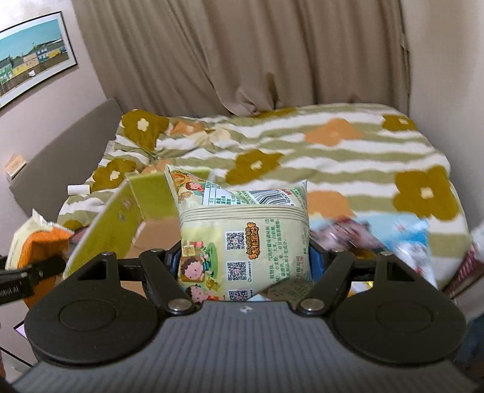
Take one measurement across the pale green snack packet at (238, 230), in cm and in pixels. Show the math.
Physical size ~ 6.6 cm
Edge pixels: (181, 234), (308, 227)
Size in the image = sqrt((308 - 181)**2 + (234 - 227)**2) = 127 px
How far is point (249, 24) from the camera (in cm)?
103.3
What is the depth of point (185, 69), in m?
1.314
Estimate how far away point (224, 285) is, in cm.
9.8
